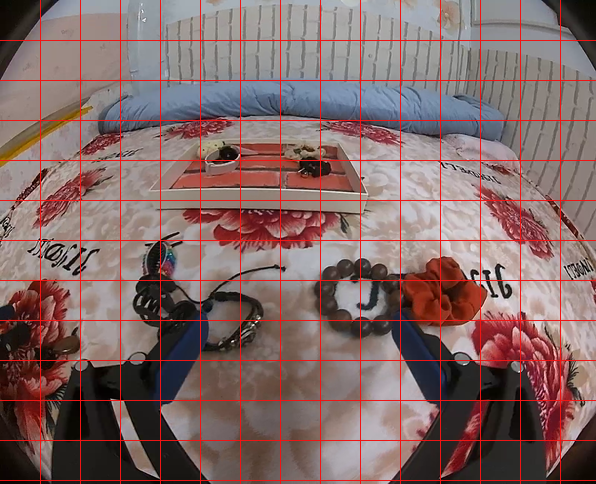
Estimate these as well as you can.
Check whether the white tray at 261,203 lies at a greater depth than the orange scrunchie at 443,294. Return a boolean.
true

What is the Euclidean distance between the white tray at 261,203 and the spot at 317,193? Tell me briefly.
approx 7.9 cm

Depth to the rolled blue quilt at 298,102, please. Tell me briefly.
It's about 75.4 cm away.

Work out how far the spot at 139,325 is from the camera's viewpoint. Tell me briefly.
Depth: 17.4 cm.

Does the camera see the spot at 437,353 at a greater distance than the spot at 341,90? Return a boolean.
false

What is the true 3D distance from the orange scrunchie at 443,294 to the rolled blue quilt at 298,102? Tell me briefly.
The distance is about 82.7 cm.

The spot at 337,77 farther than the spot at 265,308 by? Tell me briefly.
By about 80.0 cm.

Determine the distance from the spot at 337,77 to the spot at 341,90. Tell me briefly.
~37.6 cm

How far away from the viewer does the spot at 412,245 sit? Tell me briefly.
Depth: 28.0 cm.

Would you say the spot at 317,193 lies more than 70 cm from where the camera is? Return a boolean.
false

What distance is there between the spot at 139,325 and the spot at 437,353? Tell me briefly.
Around 23.7 cm.

